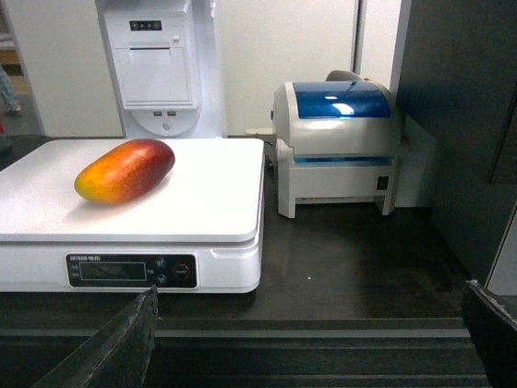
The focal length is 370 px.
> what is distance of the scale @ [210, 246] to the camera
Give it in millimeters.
About 372 millimeters
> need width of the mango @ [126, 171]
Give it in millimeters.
About 59 millimeters
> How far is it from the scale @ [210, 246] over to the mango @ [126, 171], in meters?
About 0.121 meters
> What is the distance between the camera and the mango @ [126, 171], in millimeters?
About 392 millimeters
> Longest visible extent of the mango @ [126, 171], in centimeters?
About 11.1 centimeters
